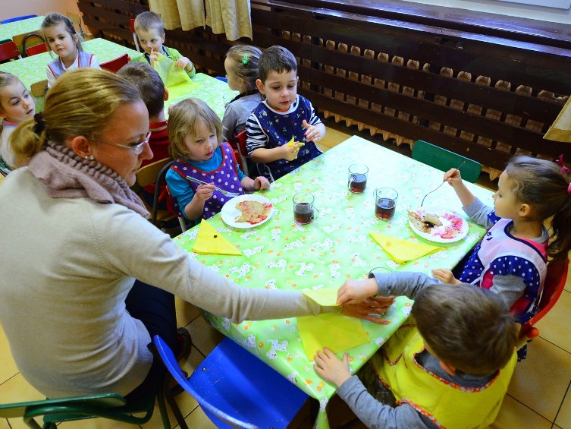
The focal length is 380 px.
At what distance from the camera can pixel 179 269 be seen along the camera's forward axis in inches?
42.5

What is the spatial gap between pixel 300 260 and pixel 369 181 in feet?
2.09

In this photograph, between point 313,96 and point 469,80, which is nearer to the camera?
point 469,80

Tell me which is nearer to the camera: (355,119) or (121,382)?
(121,382)

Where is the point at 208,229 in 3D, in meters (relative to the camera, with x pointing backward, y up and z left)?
(-1.59, -0.06, 0.33)

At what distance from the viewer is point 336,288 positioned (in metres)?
1.32

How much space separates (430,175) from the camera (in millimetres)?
1885

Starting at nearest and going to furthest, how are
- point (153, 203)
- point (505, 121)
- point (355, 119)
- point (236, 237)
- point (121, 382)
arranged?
1. point (121, 382)
2. point (236, 237)
3. point (153, 203)
4. point (505, 121)
5. point (355, 119)

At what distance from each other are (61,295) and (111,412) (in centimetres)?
45

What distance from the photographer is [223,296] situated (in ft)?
3.68

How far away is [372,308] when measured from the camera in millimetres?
1258

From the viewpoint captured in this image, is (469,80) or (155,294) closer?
(155,294)

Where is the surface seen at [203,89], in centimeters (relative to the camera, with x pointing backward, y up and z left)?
(-300, 99, 65)

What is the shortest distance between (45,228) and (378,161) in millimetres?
1535

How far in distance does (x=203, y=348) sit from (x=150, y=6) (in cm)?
439

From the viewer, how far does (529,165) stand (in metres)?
1.35

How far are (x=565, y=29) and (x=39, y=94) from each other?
3805 mm

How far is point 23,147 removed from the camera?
1037mm

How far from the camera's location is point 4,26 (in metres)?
4.22

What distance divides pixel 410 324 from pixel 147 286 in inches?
44.4

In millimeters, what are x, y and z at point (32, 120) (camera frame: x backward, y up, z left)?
(-1078, 268, 719)

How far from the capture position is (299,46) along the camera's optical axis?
12.4ft

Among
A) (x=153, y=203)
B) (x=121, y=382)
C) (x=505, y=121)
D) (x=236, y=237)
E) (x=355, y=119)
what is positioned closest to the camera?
(x=121, y=382)
